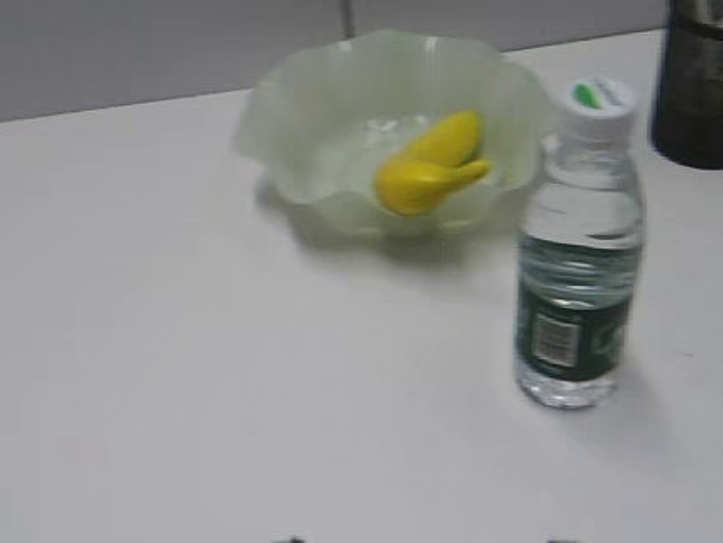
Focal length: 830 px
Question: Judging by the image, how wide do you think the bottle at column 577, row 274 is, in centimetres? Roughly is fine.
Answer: Around 6 cm, I'd say.

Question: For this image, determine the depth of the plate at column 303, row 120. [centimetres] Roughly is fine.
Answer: Depth: 61 cm.

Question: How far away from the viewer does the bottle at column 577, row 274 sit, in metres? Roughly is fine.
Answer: Around 0.39 m.

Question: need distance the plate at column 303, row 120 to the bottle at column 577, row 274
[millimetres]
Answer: Best guess: 305 mm.

